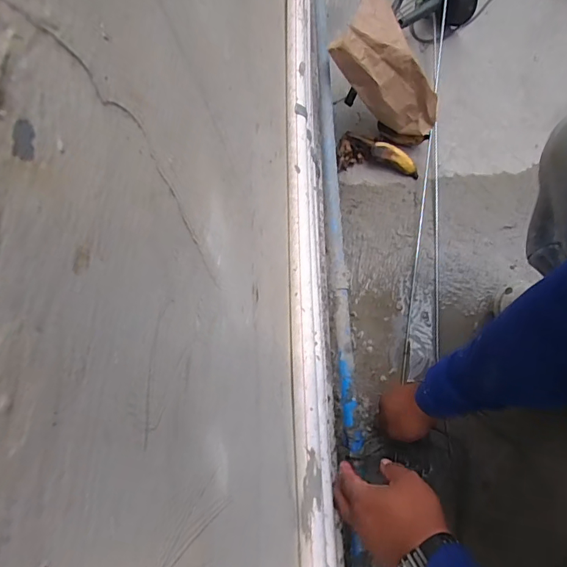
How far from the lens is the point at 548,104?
79.2 centimetres

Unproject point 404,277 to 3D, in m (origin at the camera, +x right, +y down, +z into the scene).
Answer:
(0.216, -0.011, 0.747)

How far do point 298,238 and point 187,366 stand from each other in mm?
353

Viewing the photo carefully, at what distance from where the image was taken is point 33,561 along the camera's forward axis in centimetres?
9.1

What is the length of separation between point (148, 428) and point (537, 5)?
1.12 m

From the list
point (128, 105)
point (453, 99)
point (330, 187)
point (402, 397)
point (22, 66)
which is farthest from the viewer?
point (453, 99)

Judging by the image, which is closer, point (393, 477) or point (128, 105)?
point (128, 105)

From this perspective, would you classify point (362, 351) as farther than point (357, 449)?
Yes

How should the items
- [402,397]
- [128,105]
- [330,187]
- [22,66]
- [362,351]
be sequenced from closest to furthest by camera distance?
[22,66]
[128,105]
[402,397]
[330,187]
[362,351]

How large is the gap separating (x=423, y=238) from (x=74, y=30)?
2.368ft

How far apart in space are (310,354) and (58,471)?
15.52 inches

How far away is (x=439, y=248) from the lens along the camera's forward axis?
75.3 cm

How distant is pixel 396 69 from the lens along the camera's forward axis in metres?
0.67

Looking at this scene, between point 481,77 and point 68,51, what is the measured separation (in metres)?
0.93

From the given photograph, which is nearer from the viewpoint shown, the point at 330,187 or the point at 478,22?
the point at 330,187

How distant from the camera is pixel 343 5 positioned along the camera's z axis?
0.88 metres

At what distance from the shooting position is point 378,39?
636mm

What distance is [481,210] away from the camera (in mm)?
764

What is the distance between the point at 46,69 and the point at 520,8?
3.608ft

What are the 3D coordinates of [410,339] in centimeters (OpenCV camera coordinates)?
(21.8, 9.4, 72.2)

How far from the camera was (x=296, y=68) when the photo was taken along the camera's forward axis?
0.58m

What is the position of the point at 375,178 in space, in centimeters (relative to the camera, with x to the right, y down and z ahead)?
(17.8, -20.0, 81.4)

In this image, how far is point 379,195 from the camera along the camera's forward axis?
801 mm
